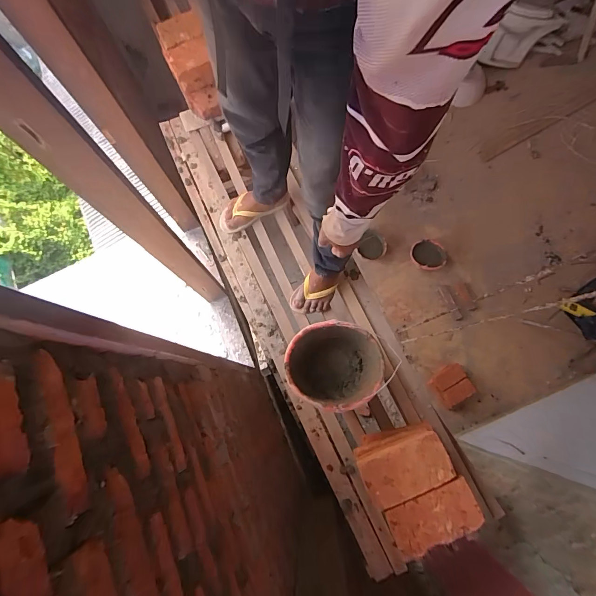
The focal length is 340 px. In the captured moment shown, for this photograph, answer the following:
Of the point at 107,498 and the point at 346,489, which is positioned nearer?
the point at 107,498

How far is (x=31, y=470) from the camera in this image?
13.55 inches

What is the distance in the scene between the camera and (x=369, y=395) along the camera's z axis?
0.90 meters

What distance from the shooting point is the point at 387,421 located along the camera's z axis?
3.432 ft

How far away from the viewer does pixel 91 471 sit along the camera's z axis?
0.42 m

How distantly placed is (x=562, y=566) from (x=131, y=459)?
1.18 m

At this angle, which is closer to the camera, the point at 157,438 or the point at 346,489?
the point at 157,438

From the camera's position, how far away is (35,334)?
16.47 inches

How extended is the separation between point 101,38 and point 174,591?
8.609 feet

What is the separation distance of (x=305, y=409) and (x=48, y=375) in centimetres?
77.2

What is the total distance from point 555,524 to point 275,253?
1.31 metres

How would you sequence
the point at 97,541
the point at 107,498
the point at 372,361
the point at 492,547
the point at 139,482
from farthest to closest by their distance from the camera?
the point at 492,547 → the point at 372,361 → the point at 139,482 → the point at 107,498 → the point at 97,541

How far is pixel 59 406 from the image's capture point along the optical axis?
41.4cm

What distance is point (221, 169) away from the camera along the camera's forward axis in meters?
1.34

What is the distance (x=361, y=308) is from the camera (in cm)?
114.6

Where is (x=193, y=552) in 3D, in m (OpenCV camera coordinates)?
(-0.178, 0.433, 0.585)

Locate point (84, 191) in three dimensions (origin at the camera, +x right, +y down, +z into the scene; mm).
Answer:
(-655, -327, 1058)

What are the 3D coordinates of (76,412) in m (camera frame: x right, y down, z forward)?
(-0.281, 0.145, 0.436)

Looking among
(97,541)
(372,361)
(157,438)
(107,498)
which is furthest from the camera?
(372,361)

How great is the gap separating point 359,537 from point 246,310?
1077 mm

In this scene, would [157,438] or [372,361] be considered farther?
[372,361]

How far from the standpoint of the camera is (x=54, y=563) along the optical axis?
0.33 m

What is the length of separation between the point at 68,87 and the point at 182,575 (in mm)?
1563
